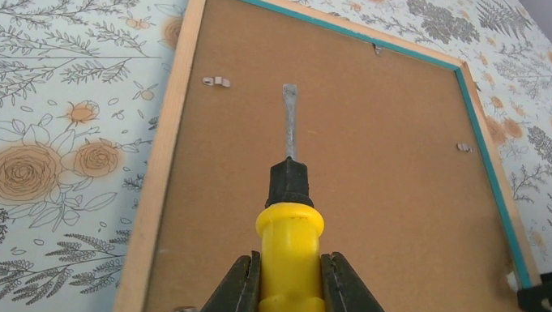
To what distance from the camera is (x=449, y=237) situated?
30.3cm

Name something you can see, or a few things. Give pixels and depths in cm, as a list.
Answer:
- screwdriver [288, 221]: 9.3 cm

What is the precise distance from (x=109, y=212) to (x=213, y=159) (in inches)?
3.03

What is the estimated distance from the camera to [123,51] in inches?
11.31

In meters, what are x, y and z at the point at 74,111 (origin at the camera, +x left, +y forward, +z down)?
(0.143, 0.250, -0.032)

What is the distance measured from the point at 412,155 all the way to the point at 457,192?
0.181 feet

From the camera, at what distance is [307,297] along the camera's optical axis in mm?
66

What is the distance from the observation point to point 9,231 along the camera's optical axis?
0.204 meters

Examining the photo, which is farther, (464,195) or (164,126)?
(464,195)

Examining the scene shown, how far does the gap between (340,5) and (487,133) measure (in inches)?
9.04

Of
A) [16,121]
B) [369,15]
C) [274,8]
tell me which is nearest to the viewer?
[16,121]

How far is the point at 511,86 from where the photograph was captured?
0.476 m

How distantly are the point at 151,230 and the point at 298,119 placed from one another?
0.150 meters

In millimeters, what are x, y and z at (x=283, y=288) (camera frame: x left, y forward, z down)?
(-1, 71, 26)

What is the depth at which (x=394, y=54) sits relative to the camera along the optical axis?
0.400 m

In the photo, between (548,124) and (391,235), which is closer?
(391,235)

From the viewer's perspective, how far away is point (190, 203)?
9.60 inches

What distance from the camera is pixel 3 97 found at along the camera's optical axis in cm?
23.8
